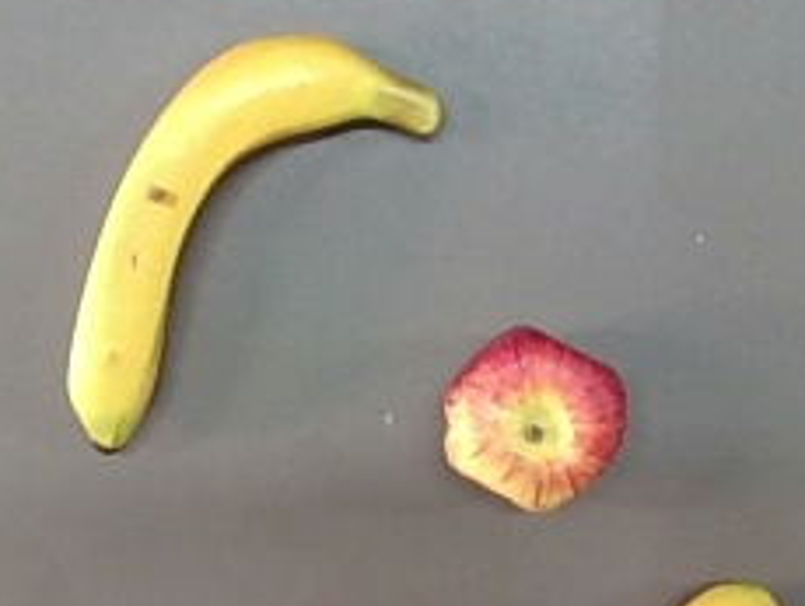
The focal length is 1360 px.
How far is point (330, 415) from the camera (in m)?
0.557
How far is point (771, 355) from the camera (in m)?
0.547
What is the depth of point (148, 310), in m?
0.520
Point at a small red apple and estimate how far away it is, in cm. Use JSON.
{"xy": [537, 411], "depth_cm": 49.0}
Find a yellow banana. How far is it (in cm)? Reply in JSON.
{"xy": [274, 89], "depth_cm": 50.3}
